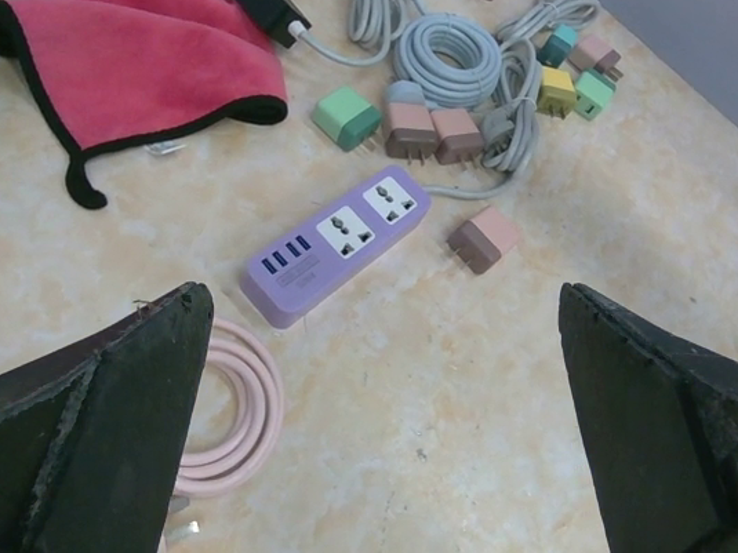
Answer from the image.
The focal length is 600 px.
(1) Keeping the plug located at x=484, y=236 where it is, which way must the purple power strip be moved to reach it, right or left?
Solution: right
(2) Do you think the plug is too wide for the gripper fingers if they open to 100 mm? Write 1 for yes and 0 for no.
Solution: 0
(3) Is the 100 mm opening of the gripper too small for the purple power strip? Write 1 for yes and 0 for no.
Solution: 0
